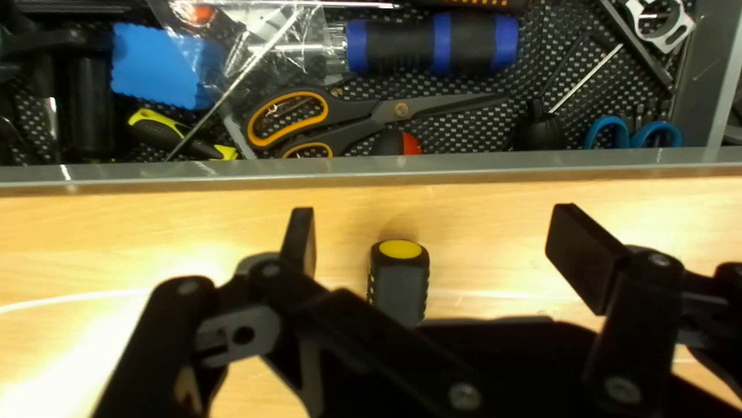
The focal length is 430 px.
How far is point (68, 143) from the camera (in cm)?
35.2
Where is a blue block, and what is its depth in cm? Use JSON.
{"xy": [160, 77], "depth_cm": 34.7}
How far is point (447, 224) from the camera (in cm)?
25.3
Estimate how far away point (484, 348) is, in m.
0.09
